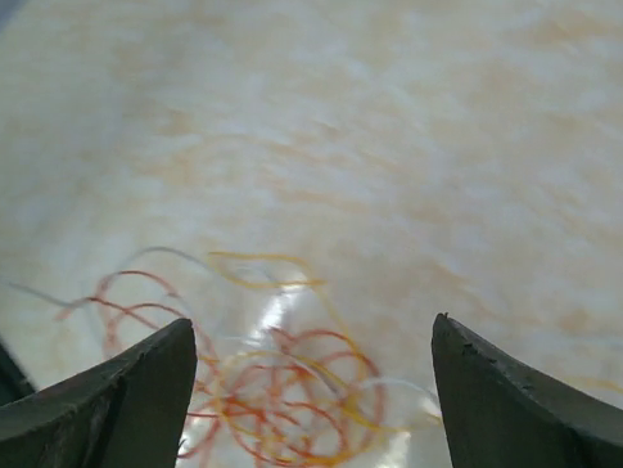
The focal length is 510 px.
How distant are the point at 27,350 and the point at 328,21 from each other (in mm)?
376

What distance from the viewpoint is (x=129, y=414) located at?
0.10 metres

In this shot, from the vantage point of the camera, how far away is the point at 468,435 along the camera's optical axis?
0.11 meters

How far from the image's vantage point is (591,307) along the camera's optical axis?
0.930 ft

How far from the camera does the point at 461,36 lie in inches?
15.07

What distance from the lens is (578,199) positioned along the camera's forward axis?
30.8cm

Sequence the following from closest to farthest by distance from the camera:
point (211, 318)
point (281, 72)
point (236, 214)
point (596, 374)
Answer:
point (596, 374) → point (211, 318) → point (236, 214) → point (281, 72)

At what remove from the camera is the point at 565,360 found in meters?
0.28

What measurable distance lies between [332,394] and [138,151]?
11.11 inches

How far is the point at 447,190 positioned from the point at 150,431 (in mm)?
277

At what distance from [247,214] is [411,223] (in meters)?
0.13

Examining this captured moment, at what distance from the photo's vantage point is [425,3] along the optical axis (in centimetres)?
40.7

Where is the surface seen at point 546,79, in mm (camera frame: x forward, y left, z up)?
(346, -162, 107)

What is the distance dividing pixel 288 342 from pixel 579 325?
183 millimetres

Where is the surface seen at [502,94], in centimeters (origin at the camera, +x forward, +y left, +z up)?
(35.3, -13.4, 9.8)

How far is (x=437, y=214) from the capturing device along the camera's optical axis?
338mm

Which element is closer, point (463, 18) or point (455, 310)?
point (455, 310)

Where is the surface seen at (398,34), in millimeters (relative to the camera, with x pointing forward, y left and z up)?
(404, -69, 158)

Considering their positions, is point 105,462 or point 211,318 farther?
point 211,318

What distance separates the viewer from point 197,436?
1.118ft

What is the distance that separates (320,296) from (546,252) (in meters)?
0.15

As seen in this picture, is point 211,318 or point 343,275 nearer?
point 343,275

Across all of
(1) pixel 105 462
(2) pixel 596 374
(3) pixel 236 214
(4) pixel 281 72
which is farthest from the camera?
(4) pixel 281 72
